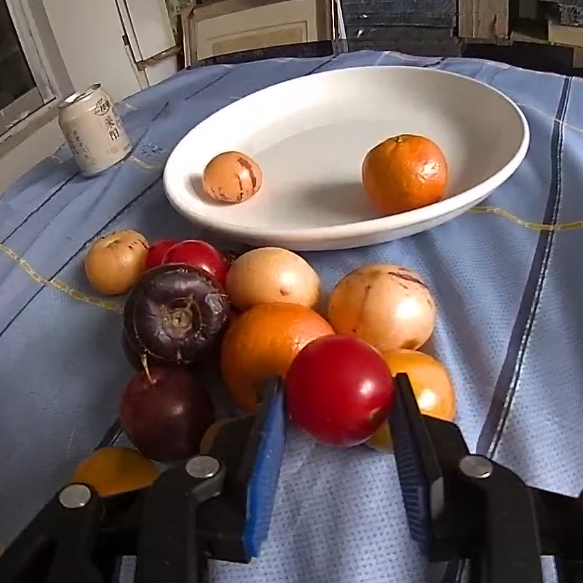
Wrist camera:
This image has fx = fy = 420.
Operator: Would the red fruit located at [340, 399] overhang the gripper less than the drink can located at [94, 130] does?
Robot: Yes
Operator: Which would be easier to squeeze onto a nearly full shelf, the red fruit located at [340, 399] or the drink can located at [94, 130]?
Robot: The red fruit
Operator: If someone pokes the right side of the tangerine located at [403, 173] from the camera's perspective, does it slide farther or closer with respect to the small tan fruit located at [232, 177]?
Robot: Closer
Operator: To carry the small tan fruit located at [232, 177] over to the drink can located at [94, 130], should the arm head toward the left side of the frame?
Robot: Yes
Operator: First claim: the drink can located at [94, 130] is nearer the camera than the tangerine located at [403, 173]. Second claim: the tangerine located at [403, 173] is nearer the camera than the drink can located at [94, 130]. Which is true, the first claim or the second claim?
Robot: The second claim
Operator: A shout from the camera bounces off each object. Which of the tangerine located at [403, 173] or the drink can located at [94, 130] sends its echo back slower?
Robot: The drink can
